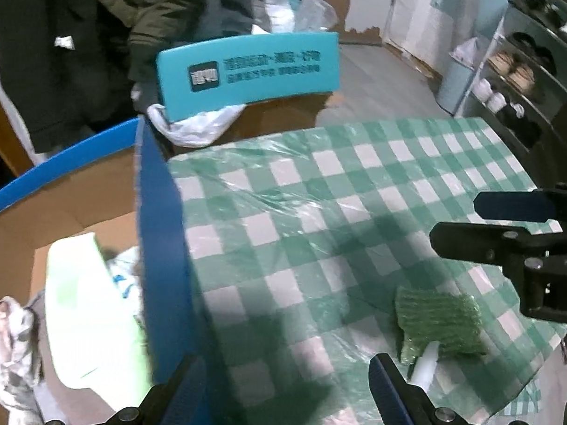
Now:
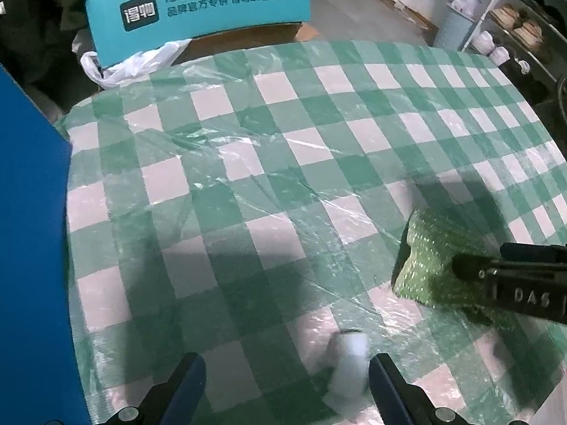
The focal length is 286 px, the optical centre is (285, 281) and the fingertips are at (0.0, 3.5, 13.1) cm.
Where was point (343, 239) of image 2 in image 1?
[380, 273]
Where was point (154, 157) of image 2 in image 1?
[249, 211]
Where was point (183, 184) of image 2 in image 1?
[274, 233]
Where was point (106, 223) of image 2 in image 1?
[221, 255]
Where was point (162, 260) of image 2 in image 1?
[267, 284]
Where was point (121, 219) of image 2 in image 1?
[233, 254]
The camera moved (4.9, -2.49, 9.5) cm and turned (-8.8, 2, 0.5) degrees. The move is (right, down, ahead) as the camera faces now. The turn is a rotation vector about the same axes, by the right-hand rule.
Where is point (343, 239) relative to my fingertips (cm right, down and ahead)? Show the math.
Same point in image 1: (380, 273)
Lens distortion: too large to triangulate
Estimated depth ≈ 18.9 cm
Right of the camera = (x - centre x) · depth / focal length = (343 - 285) · 18.9 / 286 = 3.8 cm
Down from the camera = (y - centre y) · depth / focal length = (239 - 281) · 18.9 / 286 = -2.8 cm
Offset = (right, down, depth) - fingertips = (3.8, -2.8, 18.9) - (0.0, 3.5, 13.1) = (3.8, -6.3, 5.8) cm
Between the fingers? no
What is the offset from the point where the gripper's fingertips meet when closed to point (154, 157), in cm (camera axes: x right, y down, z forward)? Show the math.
Same point in image 1: (249, 211)
Lens distortion: too large to triangulate
Estimated depth ≈ 17.9 cm
Right of the camera ≈ -9.5 cm
Down from the camera ≈ -9.0 cm
Offset = (right, down, depth) - fingertips = (-9.5, -9.0, 17.9) - (0.0, 3.5, 13.1) = (-9.5, -12.5, 4.8) cm
Between the fingers? no
